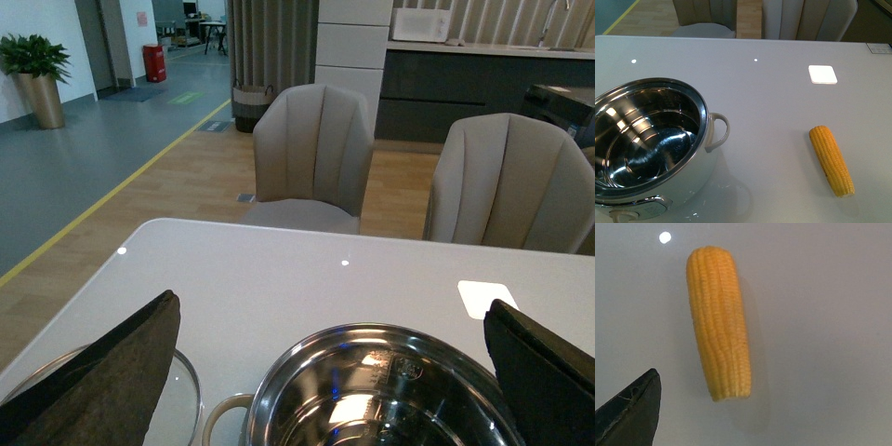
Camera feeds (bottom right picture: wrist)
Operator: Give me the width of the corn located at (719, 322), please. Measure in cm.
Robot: around 4.9 cm
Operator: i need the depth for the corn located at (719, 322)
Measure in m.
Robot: around 0.300 m
